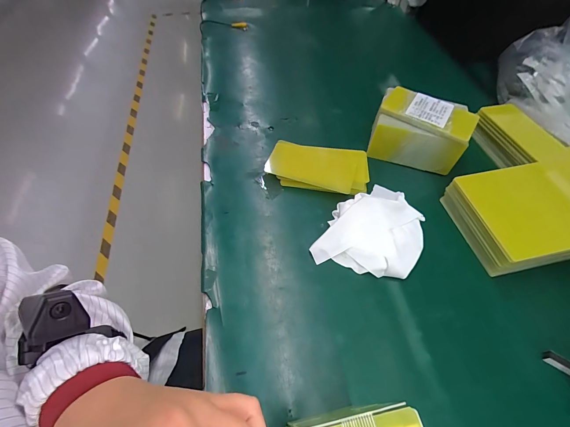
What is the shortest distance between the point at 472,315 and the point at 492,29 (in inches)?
31.14

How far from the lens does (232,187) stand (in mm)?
439

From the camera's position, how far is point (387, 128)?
443 mm

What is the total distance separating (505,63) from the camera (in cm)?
64.9

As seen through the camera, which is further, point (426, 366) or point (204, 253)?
point (204, 253)

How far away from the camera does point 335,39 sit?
0.88m

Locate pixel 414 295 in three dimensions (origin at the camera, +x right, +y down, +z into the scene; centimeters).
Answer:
(16.2, 10.3, 35.7)

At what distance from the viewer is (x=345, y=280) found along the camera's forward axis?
0.36m

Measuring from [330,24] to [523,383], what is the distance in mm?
945

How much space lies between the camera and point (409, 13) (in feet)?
2.61

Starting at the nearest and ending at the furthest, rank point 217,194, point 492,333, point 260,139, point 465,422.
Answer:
1. point 465,422
2. point 492,333
3. point 217,194
4. point 260,139

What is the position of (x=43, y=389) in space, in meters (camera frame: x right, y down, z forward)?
(-0.149, 0.109, 0.175)

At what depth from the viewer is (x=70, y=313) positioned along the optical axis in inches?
7.71

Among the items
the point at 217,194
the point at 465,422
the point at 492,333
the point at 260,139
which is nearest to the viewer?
the point at 465,422

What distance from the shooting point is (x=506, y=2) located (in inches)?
27.61

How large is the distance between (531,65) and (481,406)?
67.8cm

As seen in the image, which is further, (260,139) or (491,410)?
(260,139)

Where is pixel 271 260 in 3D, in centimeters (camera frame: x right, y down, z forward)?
(-1.8, 6.2, 37.6)

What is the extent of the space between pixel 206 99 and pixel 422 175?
422mm

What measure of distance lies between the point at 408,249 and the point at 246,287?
22.0cm

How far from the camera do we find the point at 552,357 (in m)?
0.32

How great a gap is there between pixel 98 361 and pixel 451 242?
426 mm

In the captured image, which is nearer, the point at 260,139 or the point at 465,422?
the point at 465,422
